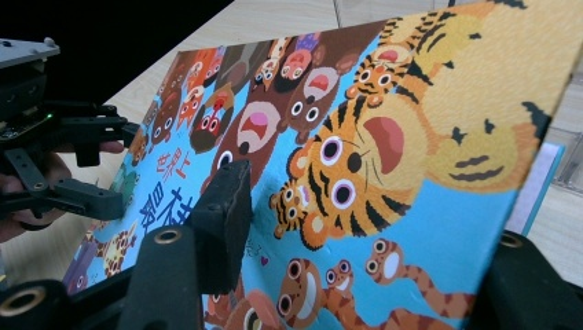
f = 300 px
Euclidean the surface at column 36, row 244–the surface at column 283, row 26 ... 16.4 inches.
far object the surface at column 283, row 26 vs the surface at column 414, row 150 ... The surface at column 283, row 26.
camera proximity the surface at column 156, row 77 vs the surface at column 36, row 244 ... The surface at column 36, row 244.
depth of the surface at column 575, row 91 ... 9.0 inches.
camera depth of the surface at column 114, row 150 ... 10.6 inches.
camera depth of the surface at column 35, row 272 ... 11.8 inches.
